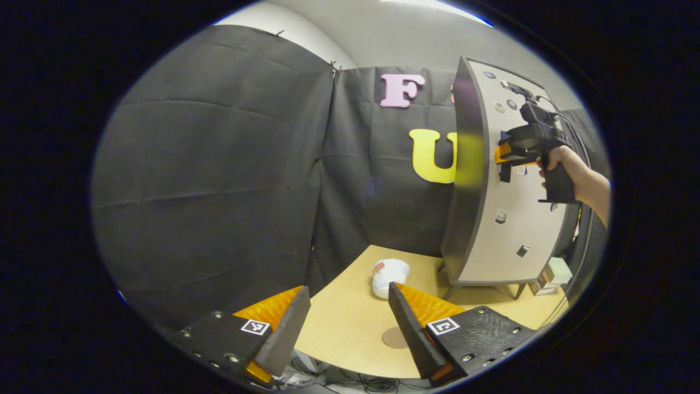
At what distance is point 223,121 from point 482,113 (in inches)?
35.77

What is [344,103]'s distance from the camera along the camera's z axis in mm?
985

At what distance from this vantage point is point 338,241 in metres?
1.066

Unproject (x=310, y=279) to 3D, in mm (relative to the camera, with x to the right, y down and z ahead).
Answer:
(-268, 631, 1071)

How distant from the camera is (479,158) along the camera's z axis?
366 millimetres

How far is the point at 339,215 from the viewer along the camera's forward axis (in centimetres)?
104.7

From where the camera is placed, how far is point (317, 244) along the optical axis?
1128 mm

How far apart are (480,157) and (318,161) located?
0.869 meters

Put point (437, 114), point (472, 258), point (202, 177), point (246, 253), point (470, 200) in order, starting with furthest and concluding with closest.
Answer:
point (437, 114) → point (246, 253) → point (202, 177) → point (470, 200) → point (472, 258)

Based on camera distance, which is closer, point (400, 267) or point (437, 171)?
point (400, 267)

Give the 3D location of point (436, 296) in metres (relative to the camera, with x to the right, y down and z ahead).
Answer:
(0.323, 0.405, 0.492)

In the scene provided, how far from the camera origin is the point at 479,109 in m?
0.317

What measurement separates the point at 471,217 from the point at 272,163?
836 mm

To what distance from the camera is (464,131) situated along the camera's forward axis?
497 mm

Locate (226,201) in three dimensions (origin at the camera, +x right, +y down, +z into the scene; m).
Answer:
(-0.502, 0.009, 0.589)

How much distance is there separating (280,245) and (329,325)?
0.576 m

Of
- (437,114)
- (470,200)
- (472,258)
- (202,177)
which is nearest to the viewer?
(472,258)

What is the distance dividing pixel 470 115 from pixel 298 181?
854 millimetres

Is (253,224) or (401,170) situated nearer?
(253,224)

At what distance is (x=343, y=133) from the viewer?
99.6 centimetres

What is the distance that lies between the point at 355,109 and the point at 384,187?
59.7 cm

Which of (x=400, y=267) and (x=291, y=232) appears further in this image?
(x=291, y=232)

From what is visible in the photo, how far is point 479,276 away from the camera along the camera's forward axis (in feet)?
1.213
